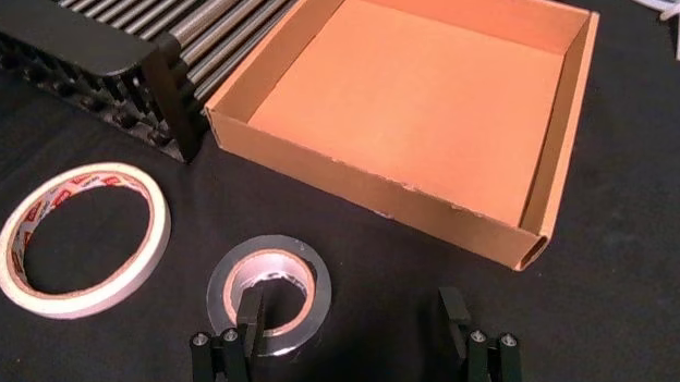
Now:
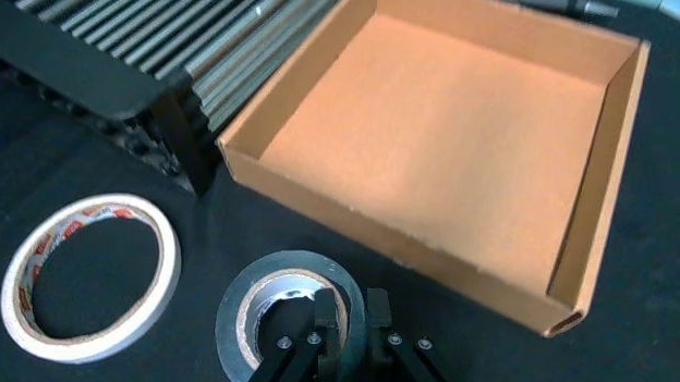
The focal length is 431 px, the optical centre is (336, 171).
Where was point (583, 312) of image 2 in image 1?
[547, 236]
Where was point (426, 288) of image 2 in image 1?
[406, 235]
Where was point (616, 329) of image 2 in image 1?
[579, 262]
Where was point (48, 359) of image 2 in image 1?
[43, 314]
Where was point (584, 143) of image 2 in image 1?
[546, 104]
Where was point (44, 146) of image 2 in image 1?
[30, 124]
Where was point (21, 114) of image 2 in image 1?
[5, 96]
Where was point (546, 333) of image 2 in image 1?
[517, 267]
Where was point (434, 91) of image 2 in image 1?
[406, 64]
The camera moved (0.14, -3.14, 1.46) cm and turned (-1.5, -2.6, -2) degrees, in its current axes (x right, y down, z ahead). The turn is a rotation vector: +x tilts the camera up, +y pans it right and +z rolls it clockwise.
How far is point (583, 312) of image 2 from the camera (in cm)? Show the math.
Match in image 1: (547, 236)
Lens distortion: small
Without the rotation = (547, 236) rotated by (1.5, 2.6, 2) degrees = (569, 234)
Disparity in y = 234 - 312 = -78 px
Pixels from centre = 234 - 171 = 63 px
Depth = (focal length * move down - pixels from centre * move ahead) / disparity = (431 * (-3.14) - 63 * 1.46) / (-78) = (-1353.34 - 91.98) / (-78) = -1445.32 / (-78) = 18.5 cm
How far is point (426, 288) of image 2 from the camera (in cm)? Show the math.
Match in image 1: (406, 235)
Lens distortion: small
Without the rotation = (406, 235) rotated by (1.5, 2.6, 2) degrees = (424, 227)
Disparity in y = 227 - 288 = -61 px
Pixels from centre = 227 - 171 = 56 px
Depth = (focal length * move down - pixels from centre * move ahead) / disparity = (431 * (-3.14) - 56 * 1.46) / (-61) = (-1353.34 - 81.76) / (-61) = -1435.1 / (-61) = 23.5 cm
